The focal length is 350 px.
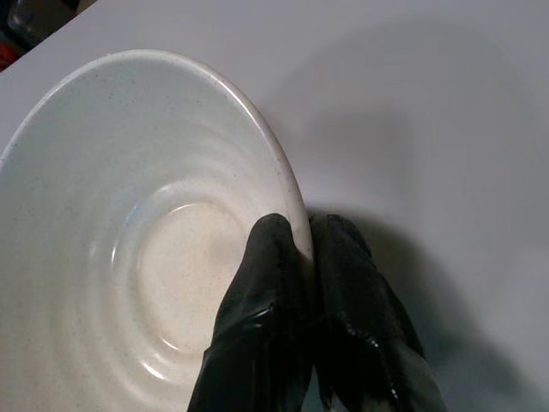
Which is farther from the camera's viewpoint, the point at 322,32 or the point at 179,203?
the point at 322,32

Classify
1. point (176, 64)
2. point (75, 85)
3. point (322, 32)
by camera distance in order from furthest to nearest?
1. point (322, 32)
2. point (75, 85)
3. point (176, 64)

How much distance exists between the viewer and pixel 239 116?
0.10 metres

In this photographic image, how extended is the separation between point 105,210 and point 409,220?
140 mm

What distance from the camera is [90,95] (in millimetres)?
135

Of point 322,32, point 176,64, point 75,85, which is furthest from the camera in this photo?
point 322,32

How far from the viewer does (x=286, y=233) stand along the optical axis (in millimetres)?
79

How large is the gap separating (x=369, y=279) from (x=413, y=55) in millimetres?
156

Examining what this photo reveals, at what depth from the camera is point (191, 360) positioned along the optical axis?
0.472 ft

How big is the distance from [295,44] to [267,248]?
189 mm

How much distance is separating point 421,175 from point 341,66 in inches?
3.36

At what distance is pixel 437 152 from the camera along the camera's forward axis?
0.16 meters

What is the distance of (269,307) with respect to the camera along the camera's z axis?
0.203 feet

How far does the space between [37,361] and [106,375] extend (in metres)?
0.03

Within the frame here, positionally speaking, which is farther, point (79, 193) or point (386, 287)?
point (79, 193)

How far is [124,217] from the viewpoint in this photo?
166 millimetres

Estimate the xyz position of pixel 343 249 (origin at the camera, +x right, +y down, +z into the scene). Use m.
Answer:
(0.014, 0.010, 0.072)

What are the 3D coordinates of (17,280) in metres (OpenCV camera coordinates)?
(-0.118, 0.036, 0.158)

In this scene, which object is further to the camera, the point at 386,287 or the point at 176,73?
the point at 176,73

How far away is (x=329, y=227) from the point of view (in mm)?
79

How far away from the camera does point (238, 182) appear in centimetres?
13.3

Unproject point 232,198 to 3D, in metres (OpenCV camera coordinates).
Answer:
(-0.017, -0.001, 0.140)
